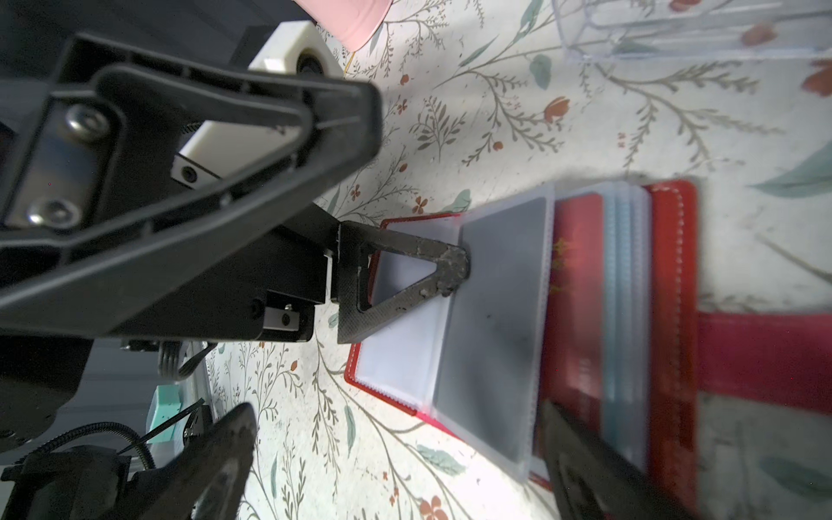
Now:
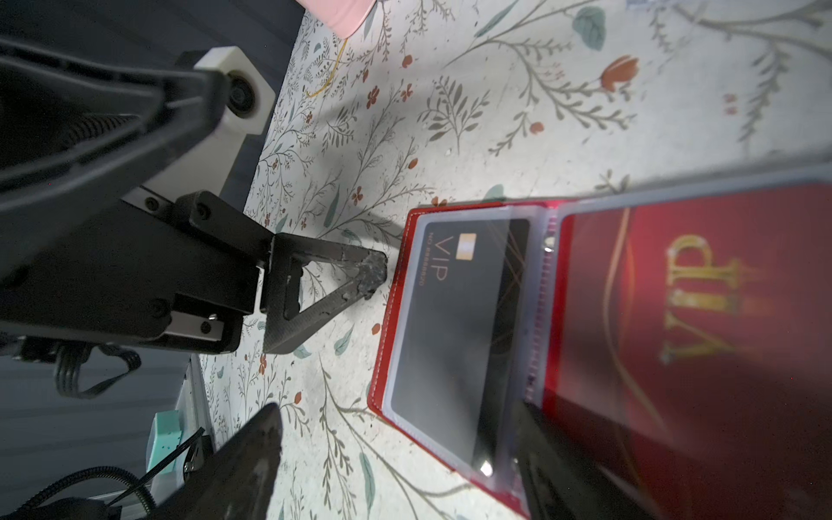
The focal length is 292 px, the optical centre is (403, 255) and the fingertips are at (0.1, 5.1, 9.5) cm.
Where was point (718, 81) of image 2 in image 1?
[616, 122]
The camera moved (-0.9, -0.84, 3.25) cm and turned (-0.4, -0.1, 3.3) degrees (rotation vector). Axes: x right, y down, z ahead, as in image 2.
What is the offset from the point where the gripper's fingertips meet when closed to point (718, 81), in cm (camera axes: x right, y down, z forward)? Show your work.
Same point in image 1: (616, 122)
Lens distortion: small
Corrected for the turn = (616, 122) rotated by (0.4, 0.1, -3.3) degrees = (609, 107)
Shift in x = 609 − 718 = -109 px
Pixels from centre = 609 − 403 = 206 px
Depth = (focal length × move right − pixels from centre × move ahead) / shift = (292 × (-0.9) − 206 × 3.25) / (-109) = (-262.8 − 669.5) / (-109) = -932.3 / (-109) = 8.6 cm
Right of the camera ≈ 9.3 cm
Down from the camera ≈ -4.8 cm
From the fingertips = (right, down, depth) − fingertips = (9.3, -4.8, 8.6) − (0.1, 5.1, 9.5) = (9.2, -9.9, -0.9) cm
Is that point where the fingertips would close? no
